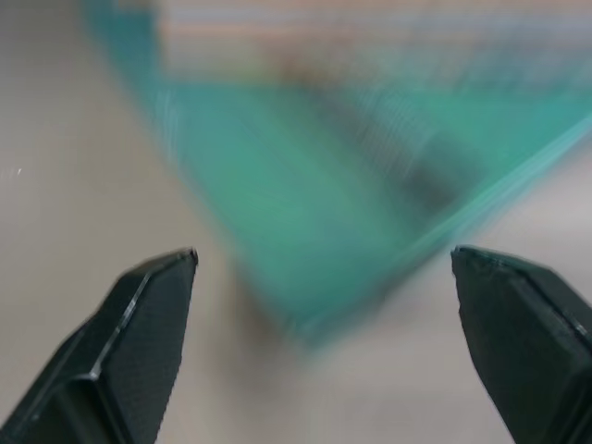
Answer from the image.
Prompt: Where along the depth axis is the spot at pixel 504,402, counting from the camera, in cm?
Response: 8 centimetres from the camera.

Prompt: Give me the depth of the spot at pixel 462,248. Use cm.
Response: 10 centimetres.

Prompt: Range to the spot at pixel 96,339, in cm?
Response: 6 centimetres or so.

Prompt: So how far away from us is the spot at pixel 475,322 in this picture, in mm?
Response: Close to 89 millimetres.

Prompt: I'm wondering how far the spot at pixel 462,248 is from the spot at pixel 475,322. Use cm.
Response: 2 centimetres or so.

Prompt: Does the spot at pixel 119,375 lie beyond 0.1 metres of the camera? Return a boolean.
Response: False

